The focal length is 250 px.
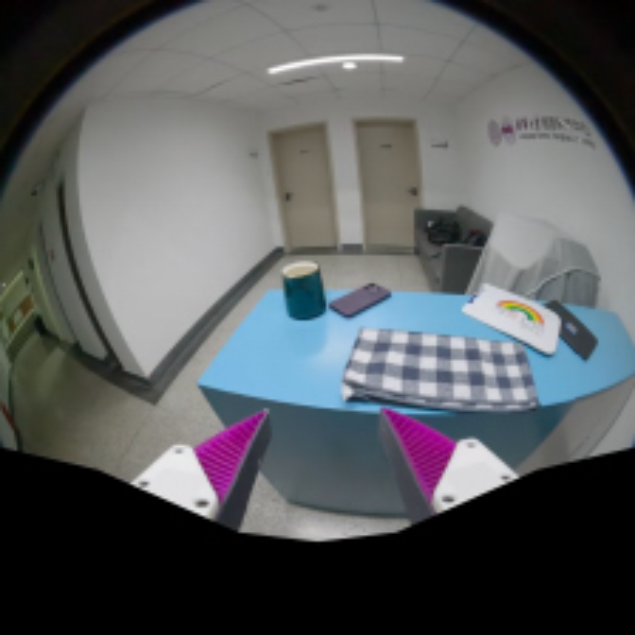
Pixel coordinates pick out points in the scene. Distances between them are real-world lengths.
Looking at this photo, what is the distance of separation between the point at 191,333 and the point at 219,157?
214.0 centimetres

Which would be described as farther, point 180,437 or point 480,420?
point 180,437

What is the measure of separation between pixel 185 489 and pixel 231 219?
10.766 ft

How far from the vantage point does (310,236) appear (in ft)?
13.649

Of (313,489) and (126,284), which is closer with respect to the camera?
(313,489)

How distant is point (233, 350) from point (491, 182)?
3.020 meters

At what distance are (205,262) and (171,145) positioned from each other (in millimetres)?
1369

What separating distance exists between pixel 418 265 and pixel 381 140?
2046mm

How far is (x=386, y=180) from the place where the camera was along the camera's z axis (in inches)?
131.14

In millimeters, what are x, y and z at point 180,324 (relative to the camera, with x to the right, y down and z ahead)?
(-1316, 74, 2110)

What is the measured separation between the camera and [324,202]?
379.7cm

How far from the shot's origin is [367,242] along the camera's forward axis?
3924mm

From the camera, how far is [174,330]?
2032 mm

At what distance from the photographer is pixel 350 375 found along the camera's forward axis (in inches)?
16.20

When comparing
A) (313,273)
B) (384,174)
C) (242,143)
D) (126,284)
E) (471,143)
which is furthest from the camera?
(384,174)

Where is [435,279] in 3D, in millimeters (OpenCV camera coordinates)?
(1089, -349, 2114)

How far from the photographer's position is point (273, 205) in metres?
3.855

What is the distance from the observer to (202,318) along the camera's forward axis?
7.962 ft

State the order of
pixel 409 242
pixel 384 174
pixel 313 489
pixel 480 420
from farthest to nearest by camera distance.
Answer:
pixel 409 242 > pixel 384 174 > pixel 313 489 > pixel 480 420

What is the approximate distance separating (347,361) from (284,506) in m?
0.912

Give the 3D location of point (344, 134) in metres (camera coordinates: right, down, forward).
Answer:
(0.403, -2.776, 3.013)

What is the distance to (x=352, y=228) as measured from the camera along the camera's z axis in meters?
3.771

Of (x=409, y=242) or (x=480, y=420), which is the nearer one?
(x=480, y=420)
